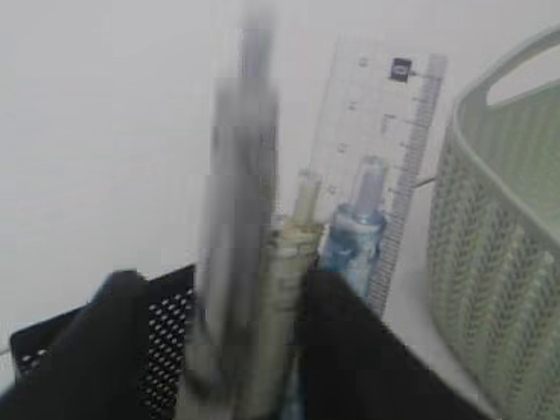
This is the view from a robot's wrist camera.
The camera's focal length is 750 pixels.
Prompt: What horizontal-and-vertical displacement aligns the gripper with the ruler?
A. left: 1.4 inches, down: 0.9 inches
B. right: 1.4 inches, down: 0.9 inches
C. right: 1.4 inches, up: 0.9 inches
D. left: 1.4 inches, up: 0.9 inches
Response: C

Prompt: Quick check: fingertips to the ruler, along the approach axis, how far?
A. 4.1 inches
B. 2.1 inches
C. 8.2 inches
Response: B

